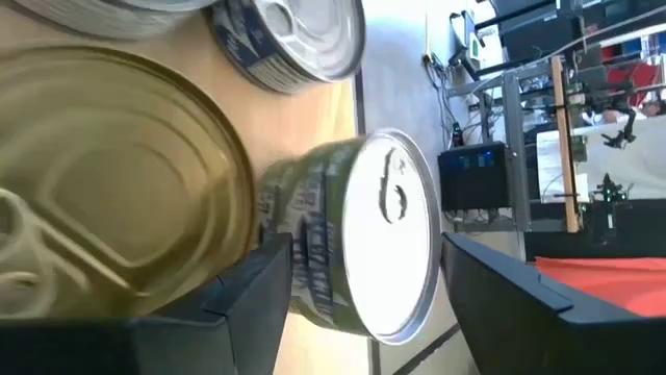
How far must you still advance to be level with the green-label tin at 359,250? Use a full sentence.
Projected onto the approach axis, the distance from the fingertips to the green-label tin at 359,250 comes to 8 mm.
